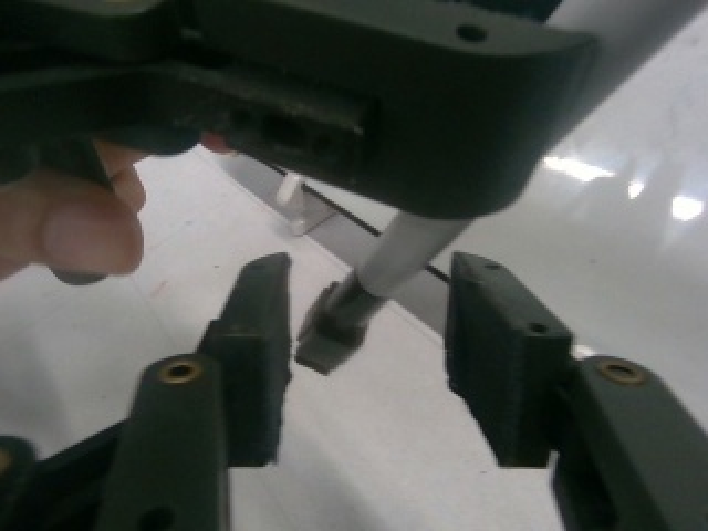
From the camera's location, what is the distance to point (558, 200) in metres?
0.172

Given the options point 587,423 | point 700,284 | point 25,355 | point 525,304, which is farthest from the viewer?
point 25,355

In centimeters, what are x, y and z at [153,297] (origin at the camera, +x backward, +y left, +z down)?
(-27.3, 11.7, 1.9)

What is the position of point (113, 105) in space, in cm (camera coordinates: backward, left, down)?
(-6.2, 3.2, -2.1)

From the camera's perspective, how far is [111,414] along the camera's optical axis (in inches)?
8.83

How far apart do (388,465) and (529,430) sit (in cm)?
10.2

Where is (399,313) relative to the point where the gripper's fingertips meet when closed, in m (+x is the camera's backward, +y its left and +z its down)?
(-0.116, -0.019, 0.016)

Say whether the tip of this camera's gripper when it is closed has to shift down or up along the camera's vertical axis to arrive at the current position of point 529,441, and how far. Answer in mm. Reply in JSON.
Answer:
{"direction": "down", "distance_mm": 27}

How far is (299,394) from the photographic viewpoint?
0.690 feet

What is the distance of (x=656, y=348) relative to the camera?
0.485 ft

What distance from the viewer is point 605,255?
16.0 cm

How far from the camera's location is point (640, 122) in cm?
15.9

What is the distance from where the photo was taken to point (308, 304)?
9.65 inches

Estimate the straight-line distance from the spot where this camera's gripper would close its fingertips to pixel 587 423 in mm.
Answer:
52

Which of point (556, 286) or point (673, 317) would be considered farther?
point (556, 286)

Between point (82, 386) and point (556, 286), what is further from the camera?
point (82, 386)

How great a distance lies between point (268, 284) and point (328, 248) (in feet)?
0.515

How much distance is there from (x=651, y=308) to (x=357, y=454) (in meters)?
0.114

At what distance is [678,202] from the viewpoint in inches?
5.89

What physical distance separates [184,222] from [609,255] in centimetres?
25.3

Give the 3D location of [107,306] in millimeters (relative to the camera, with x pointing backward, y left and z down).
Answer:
(-276, 146, 24)

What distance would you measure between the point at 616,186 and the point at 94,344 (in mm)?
258

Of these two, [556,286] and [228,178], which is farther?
[228,178]

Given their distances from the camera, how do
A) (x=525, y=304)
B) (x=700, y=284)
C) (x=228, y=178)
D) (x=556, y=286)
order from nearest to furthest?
(x=525, y=304) → (x=700, y=284) → (x=556, y=286) → (x=228, y=178)

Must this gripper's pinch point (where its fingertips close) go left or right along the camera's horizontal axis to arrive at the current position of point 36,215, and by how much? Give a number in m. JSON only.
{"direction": "left", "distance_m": 0.054}

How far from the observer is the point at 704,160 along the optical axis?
0.482 ft

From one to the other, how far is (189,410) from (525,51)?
6.7 centimetres
